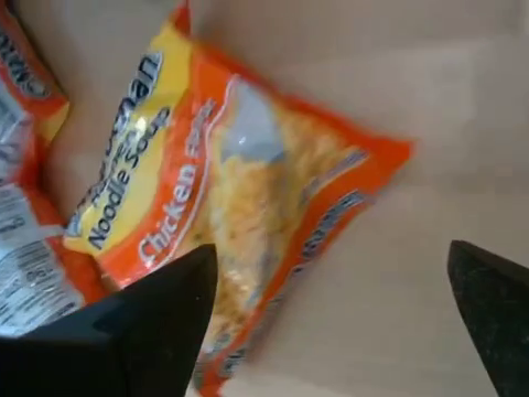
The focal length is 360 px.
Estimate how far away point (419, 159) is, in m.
0.14
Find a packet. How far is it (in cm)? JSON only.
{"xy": [238, 170], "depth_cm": 13.7}
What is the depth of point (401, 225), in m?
0.14
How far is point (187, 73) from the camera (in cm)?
14.4
